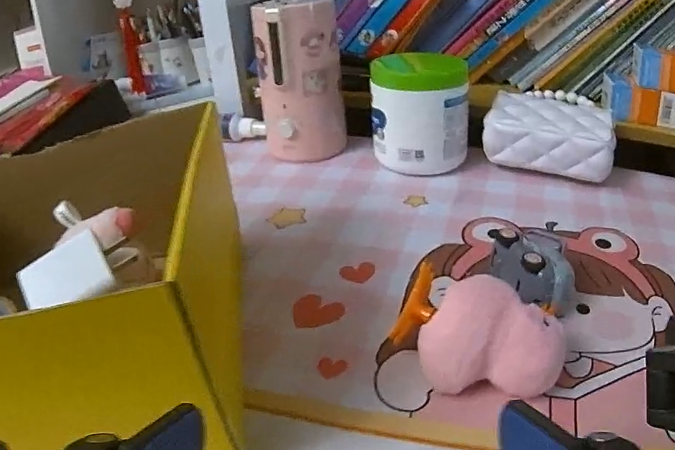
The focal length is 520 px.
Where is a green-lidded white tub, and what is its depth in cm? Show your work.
Position in the image: (419, 116)
Endpoints: (370, 114), (468, 114)
Size in the image = 468 - 370 = 98 px
Physical size: about 9.0 cm
Depth = focal length * physical size / size in the image = 520 * 9.0 / 98 = 47.8 cm
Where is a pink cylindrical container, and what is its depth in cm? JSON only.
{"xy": [297, 77], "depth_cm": 46.2}
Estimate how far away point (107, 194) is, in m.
0.349
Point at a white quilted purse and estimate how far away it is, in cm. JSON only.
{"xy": [549, 137], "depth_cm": 42.4}
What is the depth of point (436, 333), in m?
0.260
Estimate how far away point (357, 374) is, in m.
0.287
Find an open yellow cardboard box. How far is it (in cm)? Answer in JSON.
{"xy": [74, 353], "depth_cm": 17.3}
